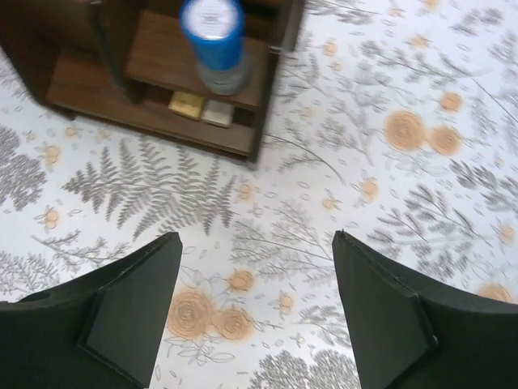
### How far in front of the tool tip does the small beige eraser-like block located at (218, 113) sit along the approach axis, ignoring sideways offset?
4.8 inches

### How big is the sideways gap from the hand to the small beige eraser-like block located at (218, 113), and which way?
left 1.2 inches

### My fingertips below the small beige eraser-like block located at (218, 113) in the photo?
yes

